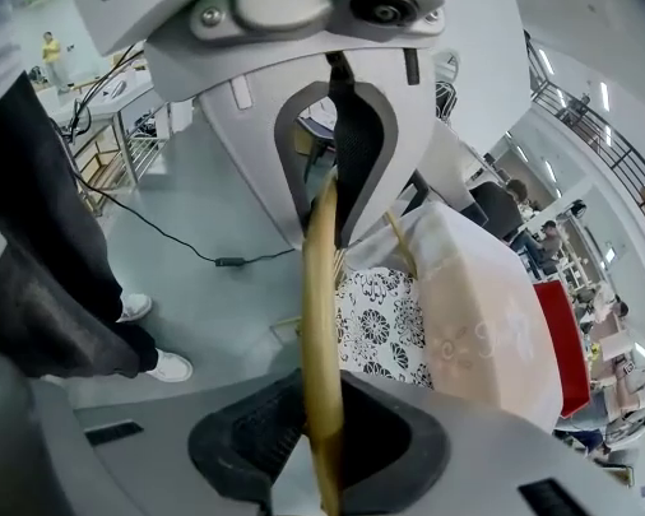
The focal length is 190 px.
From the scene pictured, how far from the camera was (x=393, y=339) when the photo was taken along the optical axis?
402mm

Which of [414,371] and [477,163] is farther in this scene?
[477,163]

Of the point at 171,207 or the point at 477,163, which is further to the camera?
the point at 477,163

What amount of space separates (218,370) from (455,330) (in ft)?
2.559

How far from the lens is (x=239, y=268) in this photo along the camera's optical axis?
878 mm

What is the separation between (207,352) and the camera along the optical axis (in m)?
0.628

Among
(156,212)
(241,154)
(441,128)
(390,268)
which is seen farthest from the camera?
(156,212)

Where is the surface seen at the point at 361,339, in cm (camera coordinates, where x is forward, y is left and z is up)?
(37.2, -8.2, -16.9)

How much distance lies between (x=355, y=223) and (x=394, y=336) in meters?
0.388

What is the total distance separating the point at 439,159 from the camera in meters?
0.747

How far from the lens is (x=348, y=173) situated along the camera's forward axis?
105 millimetres

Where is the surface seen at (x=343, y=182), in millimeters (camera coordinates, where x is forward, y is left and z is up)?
(110, -12, 45)

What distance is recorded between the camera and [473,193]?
1.174 m

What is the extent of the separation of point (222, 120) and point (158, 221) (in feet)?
3.702

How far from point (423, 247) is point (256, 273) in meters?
0.745

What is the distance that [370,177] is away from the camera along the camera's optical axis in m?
0.091

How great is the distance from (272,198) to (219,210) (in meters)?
1.098

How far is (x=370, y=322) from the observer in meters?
0.399

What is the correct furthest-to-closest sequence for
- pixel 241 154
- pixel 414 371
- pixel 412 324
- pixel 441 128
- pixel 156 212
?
pixel 156 212
pixel 441 128
pixel 412 324
pixel 414 371
pixel 241 154

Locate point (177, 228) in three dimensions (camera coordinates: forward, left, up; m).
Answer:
(0.847, 0.739, 0.164)

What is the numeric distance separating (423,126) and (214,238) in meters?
1.024

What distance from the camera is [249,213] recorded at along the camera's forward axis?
108.4 cm

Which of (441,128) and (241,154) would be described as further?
(441,128)
